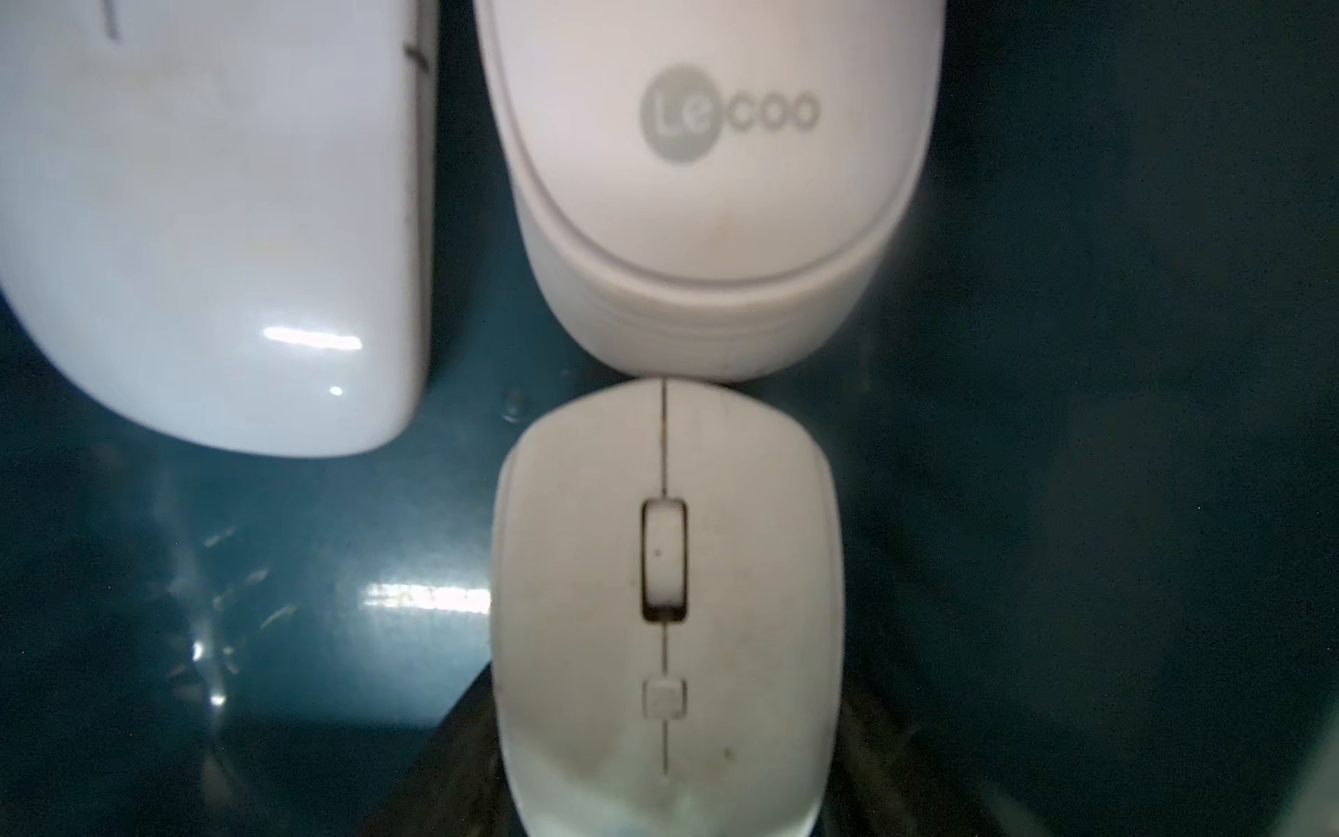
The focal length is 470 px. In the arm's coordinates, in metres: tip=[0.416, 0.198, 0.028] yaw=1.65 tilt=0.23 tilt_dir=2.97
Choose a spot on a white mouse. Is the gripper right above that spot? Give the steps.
White mouse: at (667, 533)
Where the gripper would land: (669, 684)
Offset right in the image ≈ -0.002 m
Offset up in the image ≈ 0.040 m
Image right, in the arm's axes = (cos(yaw), sin(yaw)) = (cos(1.65), sin(1.65)) = (-0.079, 0.997)
Image up, in the arm's axes = (-sin(yaw), cos(yaw)) = (-0.997, -0.079)
Move = offset right × image right + offset up × image up = -0.002 × (-0.079, 0.997) + 0.040 × (-0.997, -0.079) = (-0.040, -0.005) m
New position = tip + move = (0.416, 0.198) + (-0.040, -0.005) = (0.376, 0.193) m
Length of the move = √((-0.040)² + (-0.005)²) = 0.040 m
Lined up (within 0.02 m)? 0.040 ≥ 0.02, so no
